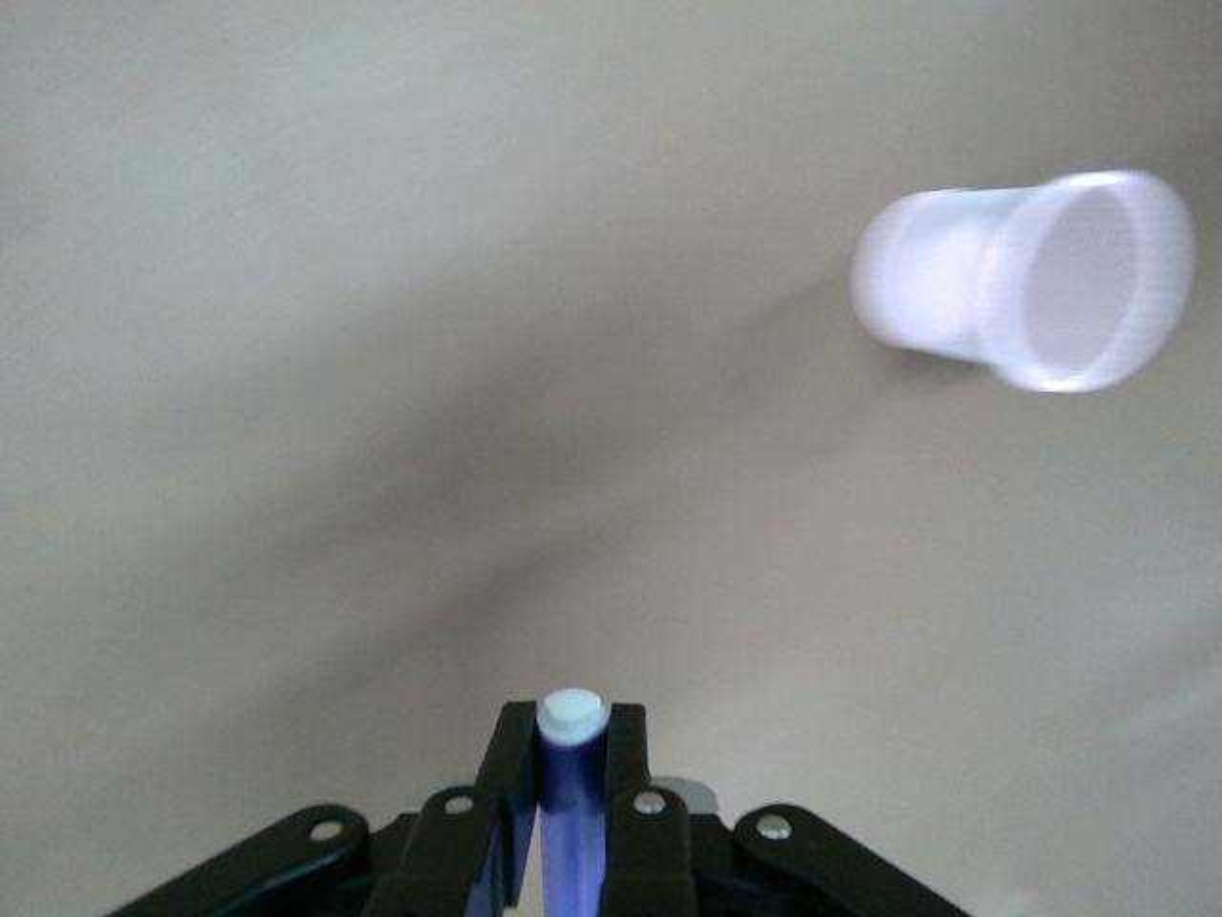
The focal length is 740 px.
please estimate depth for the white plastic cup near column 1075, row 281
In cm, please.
The distance between the lens and the white plastic cup near column 1075, row 281 is 35.1 cm.
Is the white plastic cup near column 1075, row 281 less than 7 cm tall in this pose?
Nope
